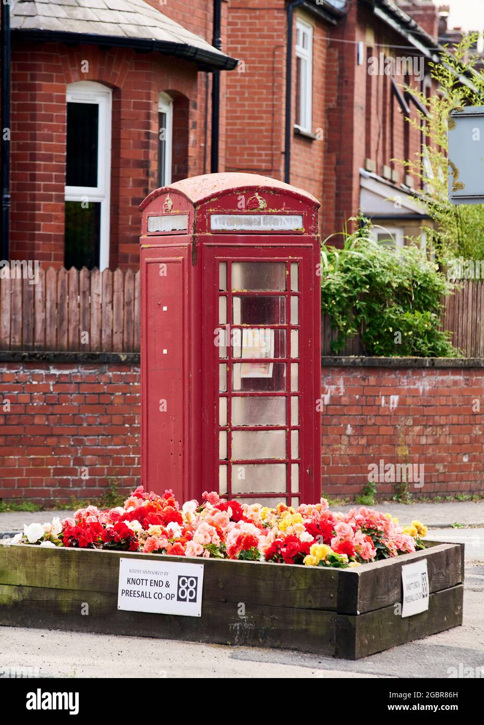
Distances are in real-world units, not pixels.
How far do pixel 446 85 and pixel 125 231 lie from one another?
484 cm

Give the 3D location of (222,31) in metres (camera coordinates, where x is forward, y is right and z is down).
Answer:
(16.47, -0.29, -4.84)

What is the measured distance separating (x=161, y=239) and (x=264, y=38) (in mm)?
12055

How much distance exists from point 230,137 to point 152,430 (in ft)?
38.4

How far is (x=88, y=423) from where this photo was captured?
36.7ft

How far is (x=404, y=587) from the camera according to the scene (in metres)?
6.32

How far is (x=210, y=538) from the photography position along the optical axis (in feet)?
21.1

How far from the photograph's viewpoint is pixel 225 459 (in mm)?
7430

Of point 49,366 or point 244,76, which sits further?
point 244,76

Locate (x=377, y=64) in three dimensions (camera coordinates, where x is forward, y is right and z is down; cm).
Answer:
(2248, 270, -595)

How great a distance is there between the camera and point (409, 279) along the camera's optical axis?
1262 cm

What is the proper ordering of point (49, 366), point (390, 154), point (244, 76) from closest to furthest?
point (49, 366) → point (244, 76) → point (390, 154)

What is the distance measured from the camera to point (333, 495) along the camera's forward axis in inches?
472

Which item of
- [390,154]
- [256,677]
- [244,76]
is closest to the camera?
[256,677]

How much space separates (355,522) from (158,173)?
9.04 meters

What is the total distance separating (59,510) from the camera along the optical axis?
11.0 m

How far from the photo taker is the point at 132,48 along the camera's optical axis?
44.1 feet

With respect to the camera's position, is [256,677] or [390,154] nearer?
[256,677]

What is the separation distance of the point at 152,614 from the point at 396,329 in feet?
22.3

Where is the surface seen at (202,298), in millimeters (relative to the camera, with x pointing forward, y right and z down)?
(7199, -252, -409)

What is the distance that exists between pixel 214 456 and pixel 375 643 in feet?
5.97

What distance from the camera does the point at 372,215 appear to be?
2125 centimetres
